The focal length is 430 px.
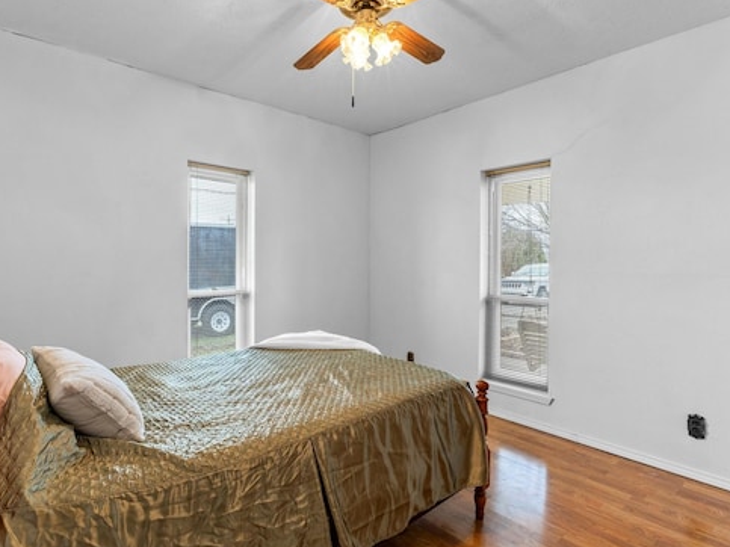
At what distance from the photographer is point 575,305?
324cm

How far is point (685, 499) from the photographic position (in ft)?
8.16

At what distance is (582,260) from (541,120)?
1.12 meters

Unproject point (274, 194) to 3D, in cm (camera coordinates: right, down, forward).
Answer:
(-85, -74, 393)

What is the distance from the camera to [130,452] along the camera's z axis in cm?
131

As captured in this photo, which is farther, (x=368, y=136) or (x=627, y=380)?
(x=368, y=136)

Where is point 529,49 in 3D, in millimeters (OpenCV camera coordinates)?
(1085, -1492, 2900)

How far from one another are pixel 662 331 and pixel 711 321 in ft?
0.83

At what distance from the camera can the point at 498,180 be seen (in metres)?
3.79

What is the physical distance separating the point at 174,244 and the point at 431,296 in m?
2.35

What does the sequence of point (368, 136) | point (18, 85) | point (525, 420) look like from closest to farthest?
point (18, 85) < point (525, 420) < point (368, 136)

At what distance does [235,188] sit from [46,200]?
1439mm

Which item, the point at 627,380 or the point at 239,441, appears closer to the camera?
the point at 239,441

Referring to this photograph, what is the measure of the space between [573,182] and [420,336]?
6.32ft

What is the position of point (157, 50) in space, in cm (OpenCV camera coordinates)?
(-139, -150, 280)

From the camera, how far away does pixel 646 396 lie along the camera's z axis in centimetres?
292

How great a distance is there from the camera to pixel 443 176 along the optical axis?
4045 millimetres

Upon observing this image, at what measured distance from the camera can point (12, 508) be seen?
39.1 inches

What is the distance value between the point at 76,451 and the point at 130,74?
2.78 metres

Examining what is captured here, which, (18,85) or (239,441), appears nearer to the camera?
(239,441)

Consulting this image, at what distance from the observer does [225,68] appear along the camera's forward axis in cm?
309

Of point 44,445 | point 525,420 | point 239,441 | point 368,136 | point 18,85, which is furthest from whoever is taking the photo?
point 368,136

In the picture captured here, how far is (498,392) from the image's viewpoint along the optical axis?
3713mm
